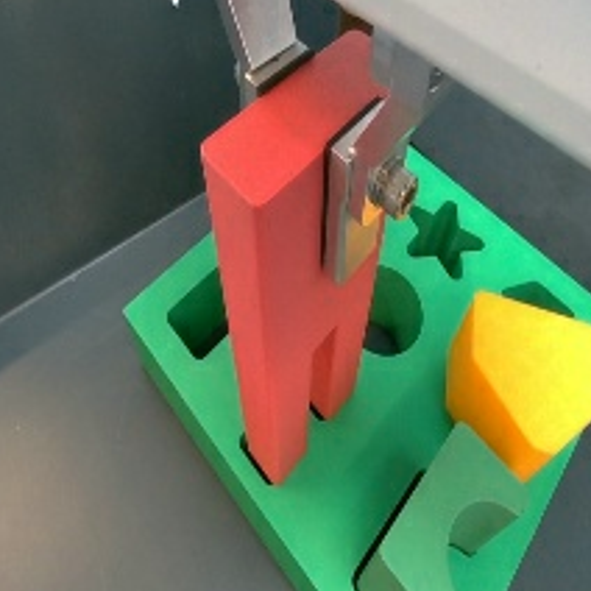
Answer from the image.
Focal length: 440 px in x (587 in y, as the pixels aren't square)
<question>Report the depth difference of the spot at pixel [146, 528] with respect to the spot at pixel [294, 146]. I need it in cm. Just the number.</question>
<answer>14.1</answer>
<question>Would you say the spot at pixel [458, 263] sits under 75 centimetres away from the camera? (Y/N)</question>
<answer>Y</answer>
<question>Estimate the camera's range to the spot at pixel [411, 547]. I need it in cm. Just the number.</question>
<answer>16.5</answer>
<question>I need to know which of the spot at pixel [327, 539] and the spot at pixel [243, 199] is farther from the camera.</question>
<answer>spot at pixel [327, 539]</answer>
